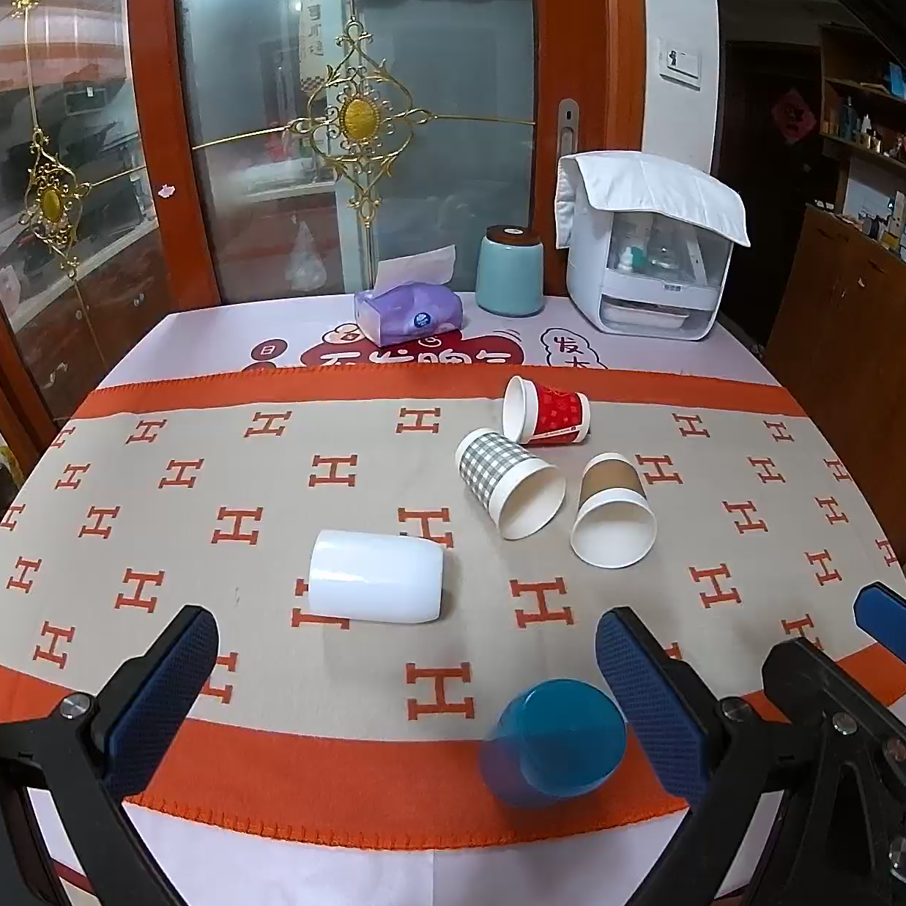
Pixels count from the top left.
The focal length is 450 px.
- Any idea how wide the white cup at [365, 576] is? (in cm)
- Side to side, the width of the white cup at [365, 576] is about 6.1 cm.
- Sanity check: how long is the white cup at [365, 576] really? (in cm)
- Judging from the image, the white cup at [365, 576] is about 9.0 cm long.
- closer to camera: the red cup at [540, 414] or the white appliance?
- For the red cup at [540, 414] versus the white appliance, closer to the camera is the red cup.
